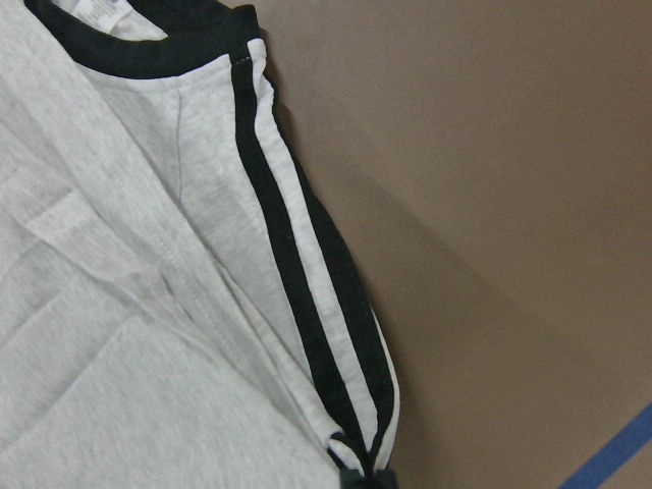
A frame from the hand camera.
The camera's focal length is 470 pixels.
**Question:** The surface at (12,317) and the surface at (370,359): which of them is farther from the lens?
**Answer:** the surface at (12,317)

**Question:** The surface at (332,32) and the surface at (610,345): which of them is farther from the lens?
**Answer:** the surface at (332,32)

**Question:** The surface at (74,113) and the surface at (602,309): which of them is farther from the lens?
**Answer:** the surface at (74,113)

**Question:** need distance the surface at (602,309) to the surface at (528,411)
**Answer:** about 0.053 m

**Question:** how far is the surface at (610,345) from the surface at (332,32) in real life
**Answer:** about 0.187 m

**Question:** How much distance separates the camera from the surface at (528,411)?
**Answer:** about 0.199 m

